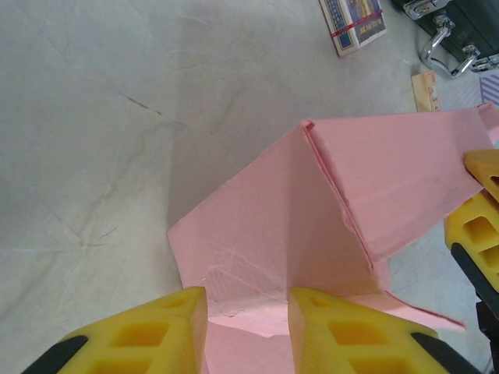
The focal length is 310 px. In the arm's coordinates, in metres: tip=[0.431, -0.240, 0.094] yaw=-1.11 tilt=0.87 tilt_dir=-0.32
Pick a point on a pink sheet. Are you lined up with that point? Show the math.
Pink sheet: pixel (316, 214)
Where the gripper would land if lowered straight down: (153, 275)
Offset right in the image ≈ 0.006 m
Offset up in the image ≈ 0.027 m
Image right, in the arm's axes = (cos(yaw), sin(yaw)) = (cos(-1.11), sin(-1.11)) = (0.445, -0.896)
Image up, in the arm's axes = (-sin(yaw), cos(yaw)) = (0.896, 0.445)
Move = offset right × image right + offset up × image up = 0.006 × (0.445, -0.896) + 0.027 × (0.896, 0.445) = (0.027, 0.007) m
Goal = tip + move = (0.431, -0.240) + (0.027, 0.007) = (0.458, -0.233) m
Distance to move = √(0.027² + 0.007²) = 0.028 m
Lined up (within 0.02 m)? 0.028 ≥ 0.02, so no
